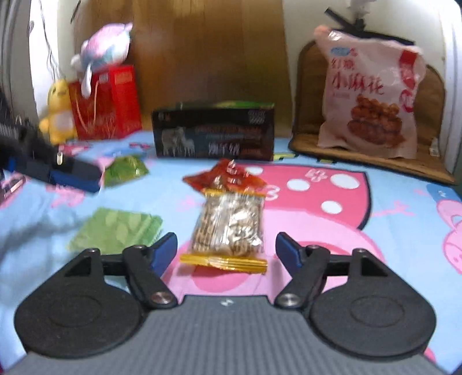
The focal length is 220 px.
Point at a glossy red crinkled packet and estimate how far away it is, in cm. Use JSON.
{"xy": [228, 179], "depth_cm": 24.4}
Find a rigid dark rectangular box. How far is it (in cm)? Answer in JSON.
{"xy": [213, 133], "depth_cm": 30.4}
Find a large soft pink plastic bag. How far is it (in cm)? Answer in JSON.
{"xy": [368, 95], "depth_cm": 26.8}
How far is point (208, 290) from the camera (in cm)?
13.1
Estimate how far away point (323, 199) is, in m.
0.211
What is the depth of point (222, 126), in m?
0.297
